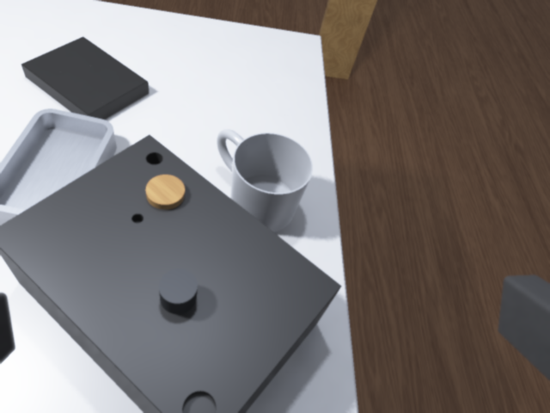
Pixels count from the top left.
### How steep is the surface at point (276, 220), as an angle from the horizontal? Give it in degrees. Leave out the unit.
87

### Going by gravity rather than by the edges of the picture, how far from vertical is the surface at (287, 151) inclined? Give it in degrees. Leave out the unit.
2

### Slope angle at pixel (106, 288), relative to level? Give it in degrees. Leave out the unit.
0

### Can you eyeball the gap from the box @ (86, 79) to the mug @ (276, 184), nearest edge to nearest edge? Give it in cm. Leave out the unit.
12.8

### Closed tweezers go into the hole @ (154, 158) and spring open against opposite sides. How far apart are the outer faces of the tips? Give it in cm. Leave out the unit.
1.4

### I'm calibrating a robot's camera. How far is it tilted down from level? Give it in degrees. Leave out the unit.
53

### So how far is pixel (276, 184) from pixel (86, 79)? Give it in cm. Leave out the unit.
24.5

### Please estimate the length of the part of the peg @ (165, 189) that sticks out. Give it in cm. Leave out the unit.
0.7

